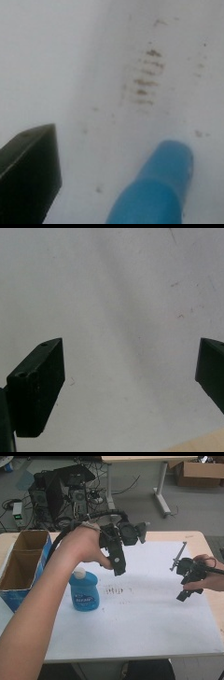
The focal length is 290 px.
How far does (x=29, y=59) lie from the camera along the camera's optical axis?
370mm

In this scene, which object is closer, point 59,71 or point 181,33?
point 181,33

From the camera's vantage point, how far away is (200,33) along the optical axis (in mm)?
304

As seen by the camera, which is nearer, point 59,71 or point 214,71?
point 214,71

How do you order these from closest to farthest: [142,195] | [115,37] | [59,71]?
[142,195] → [115,37] → [59,71]

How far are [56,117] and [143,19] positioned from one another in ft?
0.52

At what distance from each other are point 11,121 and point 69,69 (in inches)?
4.22

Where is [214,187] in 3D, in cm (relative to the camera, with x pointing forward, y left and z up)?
(31.7, -11.8, -8.7)

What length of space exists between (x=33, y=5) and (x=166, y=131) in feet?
0.71

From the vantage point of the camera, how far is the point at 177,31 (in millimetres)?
312

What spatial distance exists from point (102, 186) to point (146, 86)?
5.35 inches

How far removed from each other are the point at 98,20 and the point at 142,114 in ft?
0.39

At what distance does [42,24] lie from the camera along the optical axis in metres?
0.36

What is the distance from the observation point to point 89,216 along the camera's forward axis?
0.37 m

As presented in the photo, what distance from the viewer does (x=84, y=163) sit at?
14.34 inches

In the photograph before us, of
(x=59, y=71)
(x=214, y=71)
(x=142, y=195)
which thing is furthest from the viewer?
(x=59, y=71)

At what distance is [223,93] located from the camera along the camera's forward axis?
30.3cm

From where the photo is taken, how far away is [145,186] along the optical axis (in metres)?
0.20

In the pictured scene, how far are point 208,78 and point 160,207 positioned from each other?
175 mm

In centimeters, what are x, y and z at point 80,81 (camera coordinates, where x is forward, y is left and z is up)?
(35.3, 3.7, 3.6)

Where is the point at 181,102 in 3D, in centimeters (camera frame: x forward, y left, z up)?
(31.9, -7.8, 1.0)

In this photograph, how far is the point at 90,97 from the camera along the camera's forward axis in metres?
0.35

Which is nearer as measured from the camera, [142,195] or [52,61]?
[142,195]
